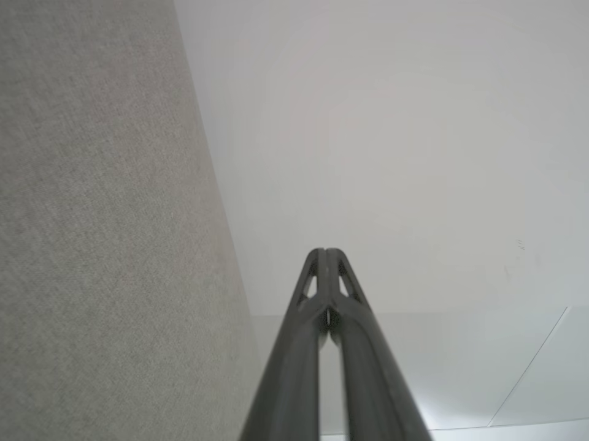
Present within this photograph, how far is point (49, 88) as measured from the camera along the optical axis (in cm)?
16.8

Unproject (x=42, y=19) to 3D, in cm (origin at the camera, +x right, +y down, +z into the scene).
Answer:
(-13.3, -10.6, 16.3)

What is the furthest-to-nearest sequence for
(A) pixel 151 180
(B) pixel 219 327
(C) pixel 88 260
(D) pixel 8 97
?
(B) pixel 219 327, (A) pixel 151 180, (C) pixel 88 260, (D) pixel 8 97

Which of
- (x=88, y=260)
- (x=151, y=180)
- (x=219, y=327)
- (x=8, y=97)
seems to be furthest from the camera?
(x=219, y=327)

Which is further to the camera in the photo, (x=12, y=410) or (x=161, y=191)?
(x=161, y=191)

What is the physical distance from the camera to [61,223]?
175 mm

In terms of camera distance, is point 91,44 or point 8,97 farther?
point 91,44

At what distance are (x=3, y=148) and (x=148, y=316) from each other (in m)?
0.151

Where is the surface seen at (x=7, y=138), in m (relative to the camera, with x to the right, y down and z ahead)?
(-0.133, -0.038, 0.147)

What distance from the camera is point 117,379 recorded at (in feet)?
0.710

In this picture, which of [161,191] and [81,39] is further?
[161,191]

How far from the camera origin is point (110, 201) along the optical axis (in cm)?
21.1

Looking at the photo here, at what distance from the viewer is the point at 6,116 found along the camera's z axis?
0.147 meters

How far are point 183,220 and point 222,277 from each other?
0.434 feet

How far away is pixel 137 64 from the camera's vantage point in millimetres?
244

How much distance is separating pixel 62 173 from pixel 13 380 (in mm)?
105

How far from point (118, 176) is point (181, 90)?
0.471 feet

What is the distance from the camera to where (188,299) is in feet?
1.033

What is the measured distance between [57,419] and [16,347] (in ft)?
0.176

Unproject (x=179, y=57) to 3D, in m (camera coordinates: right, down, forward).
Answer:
(-0.117, -0.167, 0.315)

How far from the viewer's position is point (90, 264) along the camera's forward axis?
0.195 metres

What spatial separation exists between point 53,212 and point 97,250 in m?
0.037

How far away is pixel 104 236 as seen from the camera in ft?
0.678
